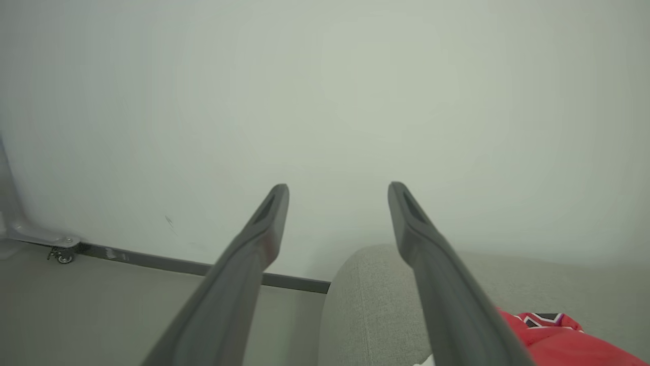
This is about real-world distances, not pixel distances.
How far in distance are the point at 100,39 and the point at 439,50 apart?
76.1 cm

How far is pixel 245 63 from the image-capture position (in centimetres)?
55.3

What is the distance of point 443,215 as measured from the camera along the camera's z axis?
686 mm

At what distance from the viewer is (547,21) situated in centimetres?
47.1

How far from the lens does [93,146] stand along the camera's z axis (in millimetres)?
648

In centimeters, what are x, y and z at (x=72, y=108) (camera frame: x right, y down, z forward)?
(-65.0, -24.5, 60.8)

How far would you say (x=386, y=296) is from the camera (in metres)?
0.377

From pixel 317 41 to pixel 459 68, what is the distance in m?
0.308

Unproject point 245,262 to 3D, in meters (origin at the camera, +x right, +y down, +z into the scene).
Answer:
(-0.024, 0.017, 0.073)

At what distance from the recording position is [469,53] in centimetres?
51.2

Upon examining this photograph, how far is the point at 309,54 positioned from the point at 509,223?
67.7cm

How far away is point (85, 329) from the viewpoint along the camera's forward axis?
59.1 centimetres

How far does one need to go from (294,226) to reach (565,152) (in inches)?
28.16

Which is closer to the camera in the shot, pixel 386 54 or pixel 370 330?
pixel 370 330

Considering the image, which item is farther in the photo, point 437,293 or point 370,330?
point 370,330

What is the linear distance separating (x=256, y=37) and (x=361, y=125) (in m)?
0.297

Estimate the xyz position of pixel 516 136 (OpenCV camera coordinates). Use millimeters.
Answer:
(450, -158, 576)

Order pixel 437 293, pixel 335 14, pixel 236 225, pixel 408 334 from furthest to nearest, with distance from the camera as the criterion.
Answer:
pixel 236 225 → pixel 335 14 → pixel 408 334 → pixel 437 293

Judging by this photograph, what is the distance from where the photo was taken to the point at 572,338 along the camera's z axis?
208 mm

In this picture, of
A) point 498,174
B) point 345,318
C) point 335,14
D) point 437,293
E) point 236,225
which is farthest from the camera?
point 236,225

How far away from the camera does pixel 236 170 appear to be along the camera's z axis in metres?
0.660

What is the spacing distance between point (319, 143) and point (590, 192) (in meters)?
0.722

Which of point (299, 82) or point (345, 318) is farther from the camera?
point (299, 82)
